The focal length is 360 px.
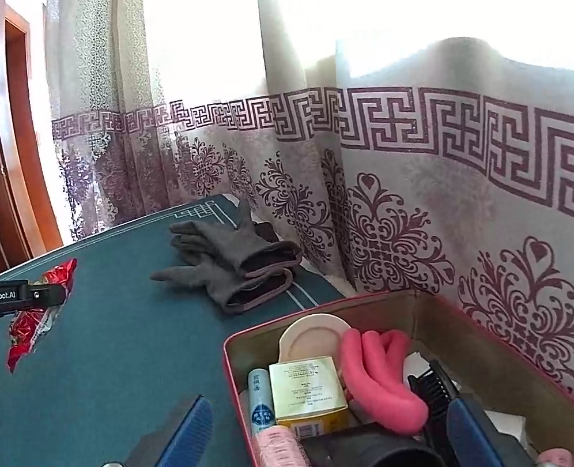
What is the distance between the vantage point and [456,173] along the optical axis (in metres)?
0.220

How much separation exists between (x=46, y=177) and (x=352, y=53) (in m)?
2.789

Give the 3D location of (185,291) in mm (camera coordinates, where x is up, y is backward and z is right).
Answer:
(-69, -429, -129)

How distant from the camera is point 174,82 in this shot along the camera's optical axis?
698mm

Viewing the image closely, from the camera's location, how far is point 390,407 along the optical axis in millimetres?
153

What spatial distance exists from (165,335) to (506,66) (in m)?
0.375

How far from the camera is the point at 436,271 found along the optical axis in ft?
0.902

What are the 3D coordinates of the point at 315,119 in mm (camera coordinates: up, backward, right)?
(114, -337, 25)

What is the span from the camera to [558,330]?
15.3cm

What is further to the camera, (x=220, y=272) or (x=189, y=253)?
(x=189, y=253)

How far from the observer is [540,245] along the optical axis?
0.153 m

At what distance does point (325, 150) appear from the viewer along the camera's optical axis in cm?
35.9

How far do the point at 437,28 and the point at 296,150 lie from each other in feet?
0.597

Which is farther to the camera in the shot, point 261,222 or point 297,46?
point 261,222

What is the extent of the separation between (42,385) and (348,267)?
0.385 meters

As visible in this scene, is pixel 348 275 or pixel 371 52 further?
pixel 348 275

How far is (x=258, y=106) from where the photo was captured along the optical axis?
1.639 feet
